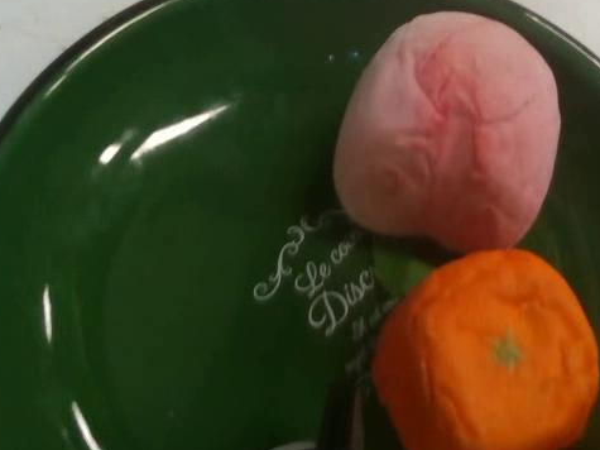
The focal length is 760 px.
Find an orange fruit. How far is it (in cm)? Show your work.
Pixel: (484, 367)
Endpoints: (390, 415), (586, 317)
Span in pixels = sqrt((586 - 390)**2 + (415 - 317)**2) = 219 px
Real span ~ 6.0 cm
Depth = focal length * real span / span in pixels = 760 * 6.0 / 219 = 20.8 cm
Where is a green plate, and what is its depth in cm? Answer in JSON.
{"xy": [181, 291], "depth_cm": 23.9}
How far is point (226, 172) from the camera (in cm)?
25.5
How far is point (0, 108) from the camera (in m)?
0.257
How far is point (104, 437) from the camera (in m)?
0.217
